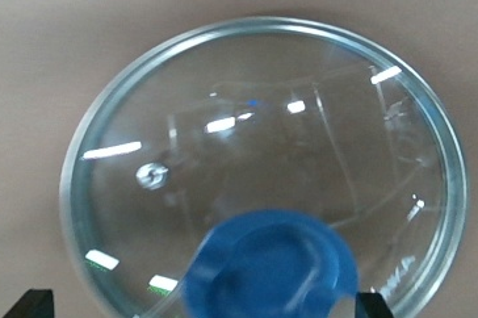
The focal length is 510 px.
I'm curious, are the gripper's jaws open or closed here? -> Open, spread wide apart
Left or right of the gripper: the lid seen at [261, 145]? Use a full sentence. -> In this image, the lid seen at [261, 145] sits on the gripper's right.
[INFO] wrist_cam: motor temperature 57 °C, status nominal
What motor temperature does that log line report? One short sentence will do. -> The log line reports a motor temperature of 57 °C.
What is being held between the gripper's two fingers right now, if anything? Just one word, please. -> Nothing
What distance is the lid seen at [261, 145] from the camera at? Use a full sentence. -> Measured from the camera, the lid seen at [261, 145] is 21.8 cm away.
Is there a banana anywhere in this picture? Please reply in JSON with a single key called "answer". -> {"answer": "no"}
